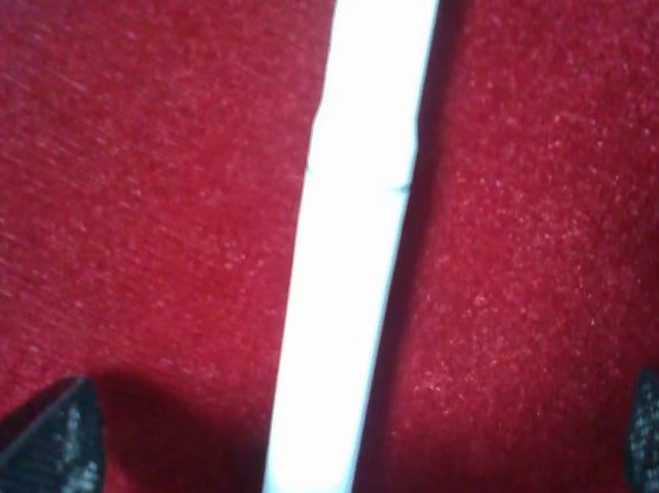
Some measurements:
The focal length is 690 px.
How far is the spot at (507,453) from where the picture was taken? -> It's about 13.2cm away.
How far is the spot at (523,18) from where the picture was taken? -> It's about 10.8cm away.
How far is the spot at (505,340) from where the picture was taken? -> It's about 12.5cm away.
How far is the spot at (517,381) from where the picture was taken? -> It's about 12.7cm away.
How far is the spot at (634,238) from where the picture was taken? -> It's about 11.9cm away.
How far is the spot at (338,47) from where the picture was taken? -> It's about 10.3cm away.
